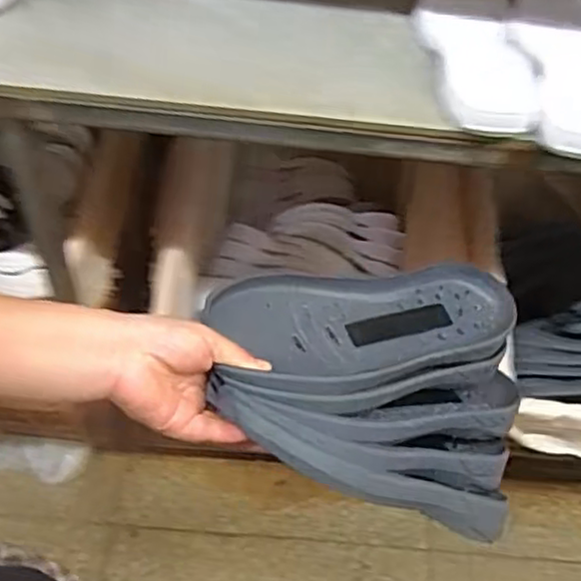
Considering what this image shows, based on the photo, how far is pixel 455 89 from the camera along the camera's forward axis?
0.674 metres

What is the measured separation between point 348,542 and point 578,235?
734 millimetres

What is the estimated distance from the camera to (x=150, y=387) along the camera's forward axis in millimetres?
439

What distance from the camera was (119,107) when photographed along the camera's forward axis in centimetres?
64.4

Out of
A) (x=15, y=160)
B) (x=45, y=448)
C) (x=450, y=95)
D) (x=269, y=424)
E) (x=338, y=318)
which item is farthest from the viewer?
(x=45, y=448)

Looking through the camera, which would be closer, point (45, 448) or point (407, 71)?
point (407, 71)

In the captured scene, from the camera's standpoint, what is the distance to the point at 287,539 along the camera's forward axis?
1321 millimetres

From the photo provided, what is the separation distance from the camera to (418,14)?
0.739m

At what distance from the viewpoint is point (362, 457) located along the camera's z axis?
0.471m

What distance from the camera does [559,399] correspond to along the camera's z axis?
1.008m

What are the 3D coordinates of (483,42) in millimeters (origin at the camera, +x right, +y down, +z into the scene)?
(204, -263, 714)

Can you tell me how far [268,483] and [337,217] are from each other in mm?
561

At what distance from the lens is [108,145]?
1.225 meters

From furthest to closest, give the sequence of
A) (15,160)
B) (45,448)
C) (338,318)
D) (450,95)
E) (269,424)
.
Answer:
(45,448) > (15,160) > (450,95) > (338,318) > (269,424)

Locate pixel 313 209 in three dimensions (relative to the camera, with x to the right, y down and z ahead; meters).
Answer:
(0.044, -0.152, 1.269)

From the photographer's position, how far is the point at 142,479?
1380 mm

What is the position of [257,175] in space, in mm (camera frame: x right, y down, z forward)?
(-73, -253, 1489)

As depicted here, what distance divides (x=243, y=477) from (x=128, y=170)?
0.657 m

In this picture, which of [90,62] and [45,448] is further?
[45,448]

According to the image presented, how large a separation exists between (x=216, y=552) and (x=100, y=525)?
0.230m

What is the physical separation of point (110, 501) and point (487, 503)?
3.246 feet

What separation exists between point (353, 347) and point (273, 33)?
1.167 ft

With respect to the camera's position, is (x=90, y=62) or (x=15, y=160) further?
(x=15, y=160)
